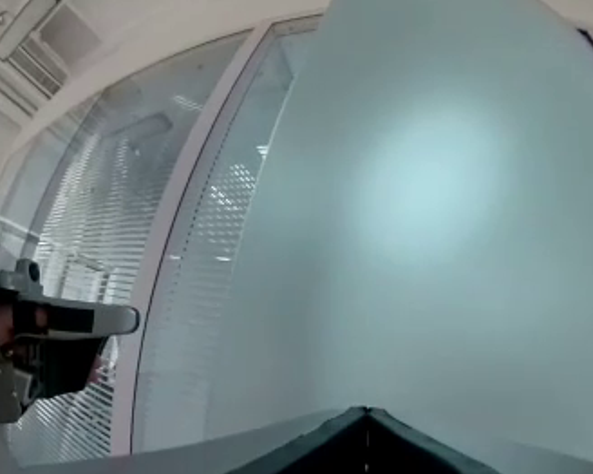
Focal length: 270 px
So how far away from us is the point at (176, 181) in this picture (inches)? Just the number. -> 32.4
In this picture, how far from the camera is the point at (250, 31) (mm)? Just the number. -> 1140
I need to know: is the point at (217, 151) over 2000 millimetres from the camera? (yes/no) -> No.
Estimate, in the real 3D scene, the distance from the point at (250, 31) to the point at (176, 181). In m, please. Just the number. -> 0.822
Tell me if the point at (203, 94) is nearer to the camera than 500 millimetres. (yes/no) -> No.
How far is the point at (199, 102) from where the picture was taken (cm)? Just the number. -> 99.2
